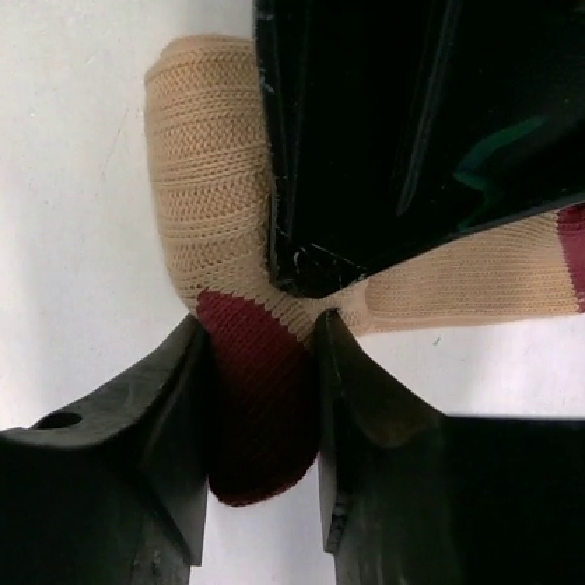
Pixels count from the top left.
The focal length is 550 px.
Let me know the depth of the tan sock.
Roughly 157 millimeters.
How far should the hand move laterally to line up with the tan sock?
85 millimeters to the right to line up with the tan sock.
